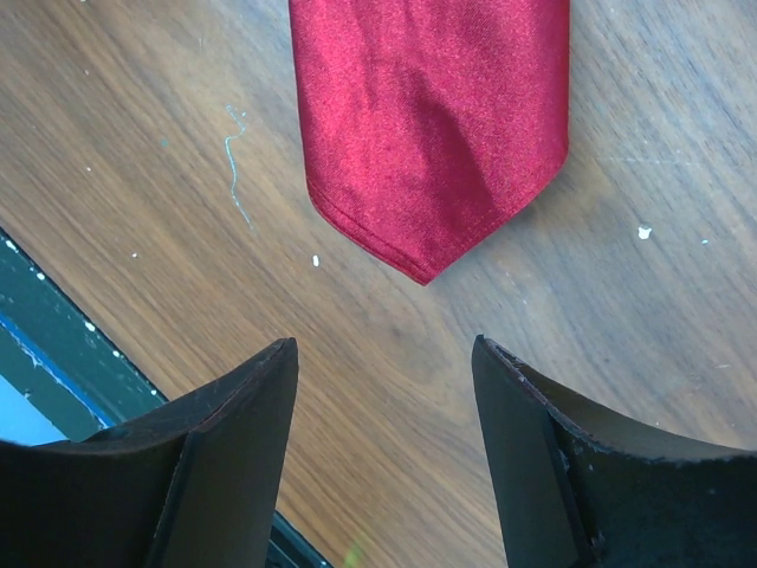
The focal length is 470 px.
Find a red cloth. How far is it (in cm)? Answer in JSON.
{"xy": [432, 99], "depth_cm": 16.6}
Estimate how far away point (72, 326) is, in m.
0.298
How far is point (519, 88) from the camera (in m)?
0.157
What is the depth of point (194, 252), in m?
0.244
